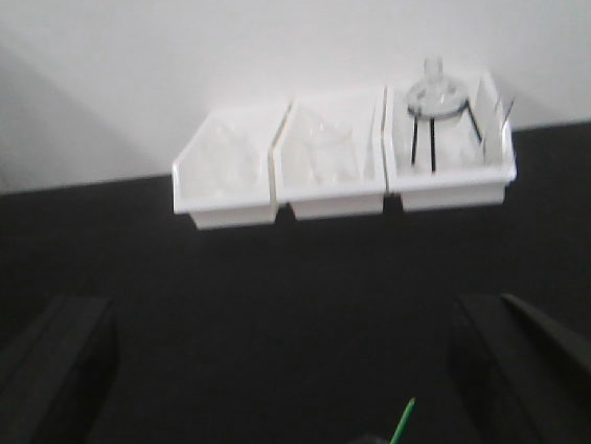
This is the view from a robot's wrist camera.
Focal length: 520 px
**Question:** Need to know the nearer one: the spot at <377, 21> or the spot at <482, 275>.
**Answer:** spot at <482, 275>

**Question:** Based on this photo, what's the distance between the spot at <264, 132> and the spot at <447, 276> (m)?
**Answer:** 0.430

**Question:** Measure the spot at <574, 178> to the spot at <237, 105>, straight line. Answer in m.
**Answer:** 0.536

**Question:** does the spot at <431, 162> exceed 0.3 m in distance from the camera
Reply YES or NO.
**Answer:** YES

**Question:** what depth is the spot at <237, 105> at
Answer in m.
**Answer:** 0.903

